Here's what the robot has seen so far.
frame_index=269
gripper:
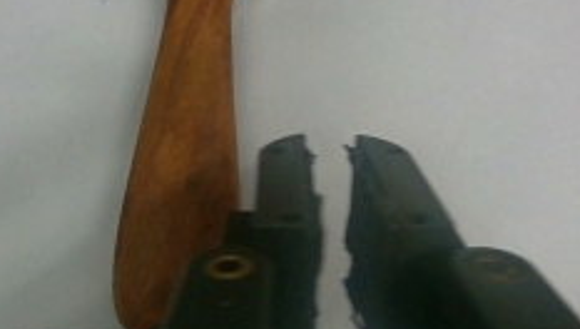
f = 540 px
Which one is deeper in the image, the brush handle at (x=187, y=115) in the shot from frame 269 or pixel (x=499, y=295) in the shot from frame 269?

The brush handle at (x=187, y=115) in the shot from frame 269.

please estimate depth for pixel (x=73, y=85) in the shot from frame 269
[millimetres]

151 mm.

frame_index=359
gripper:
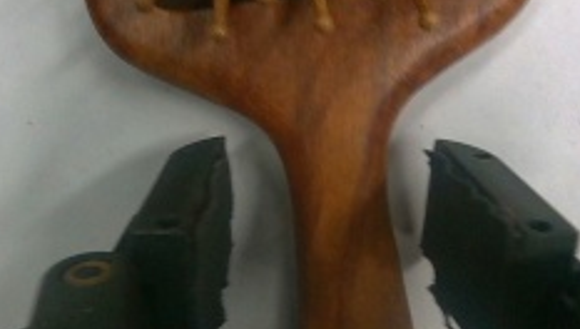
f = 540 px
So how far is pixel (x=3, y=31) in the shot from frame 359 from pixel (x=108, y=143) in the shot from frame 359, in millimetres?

30 mm.

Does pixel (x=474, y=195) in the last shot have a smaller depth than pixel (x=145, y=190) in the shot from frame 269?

Yes.

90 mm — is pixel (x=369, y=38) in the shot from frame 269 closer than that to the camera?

No.

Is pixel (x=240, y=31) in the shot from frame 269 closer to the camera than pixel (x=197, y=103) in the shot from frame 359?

No.

